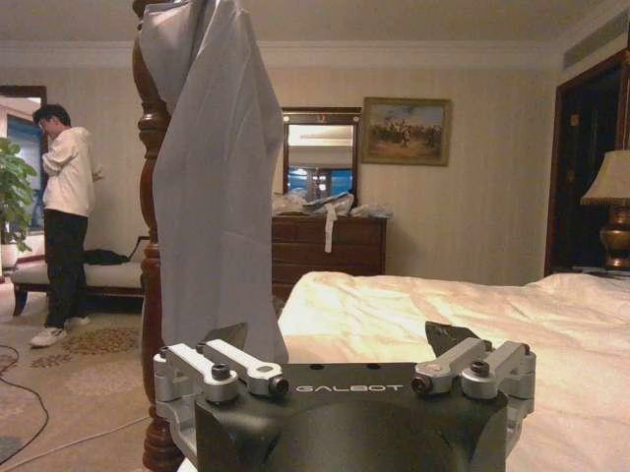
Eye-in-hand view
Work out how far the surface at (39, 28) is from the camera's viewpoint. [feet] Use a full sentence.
In this image, the depth of the surface at (39, 28) is roughly 11.4ft.

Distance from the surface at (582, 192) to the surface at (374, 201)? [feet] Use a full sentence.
The estimated distance from the surface at (582, 192) to the surface at (374, 201) is 6.1ft.

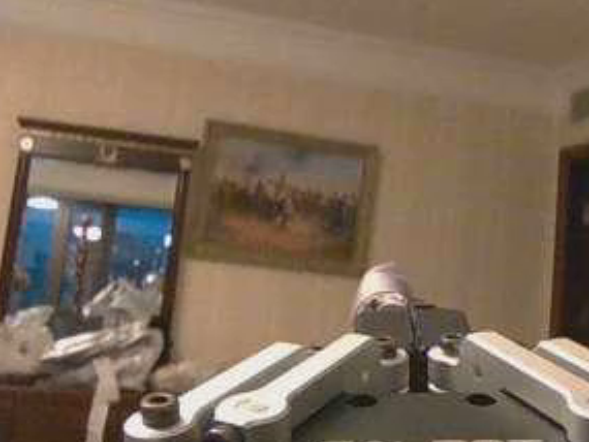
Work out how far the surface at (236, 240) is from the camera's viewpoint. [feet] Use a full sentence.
In this image, the depth of the surface at (236, 240) is roughly 12.2ft.

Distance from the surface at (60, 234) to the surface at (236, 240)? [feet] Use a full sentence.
The estimated distance from the surface at (60, 234) to the surface at (236, 240) is 2.5ft.

